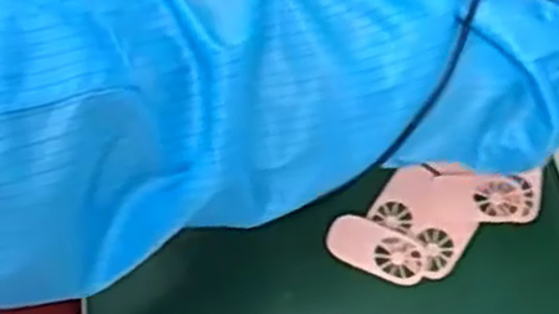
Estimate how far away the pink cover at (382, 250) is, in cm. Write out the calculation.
Edges: (327, 231), (425, 274)
Actual size ≈ 6.3 cm
Size in the image = √((425 − 327)² + (274 − 231)²) = 107 px
Focal length ≈ 850 px
Depth = focal length × actual size / size in the image = 850 × 6.3 / 107 = 50.0 cm
